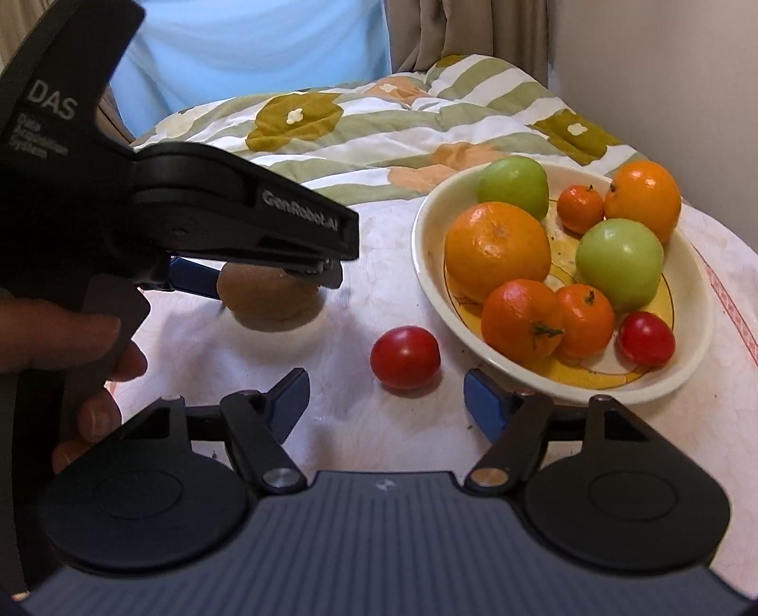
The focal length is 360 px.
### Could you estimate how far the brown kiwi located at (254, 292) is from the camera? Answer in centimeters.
19.2 centimetres

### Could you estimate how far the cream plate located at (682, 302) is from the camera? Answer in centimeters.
16.9 centimetres

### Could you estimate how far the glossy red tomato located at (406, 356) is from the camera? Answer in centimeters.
16.2 centimetres

